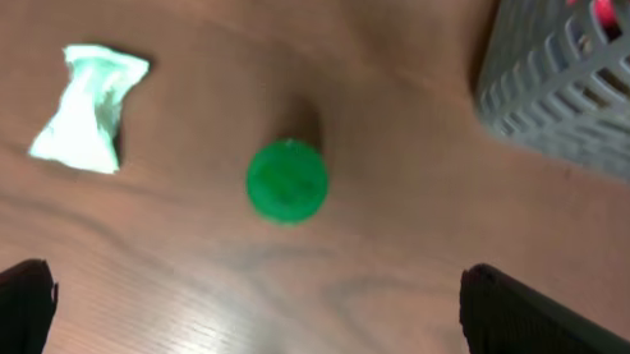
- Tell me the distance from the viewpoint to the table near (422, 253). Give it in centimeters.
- Approximately 38.6 centimeters.
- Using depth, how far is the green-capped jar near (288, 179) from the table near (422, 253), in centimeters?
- Approximately 16.4 centimeters.
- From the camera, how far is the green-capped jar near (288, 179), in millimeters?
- Approximately 321 millimeters.
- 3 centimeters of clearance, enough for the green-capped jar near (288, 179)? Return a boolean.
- False
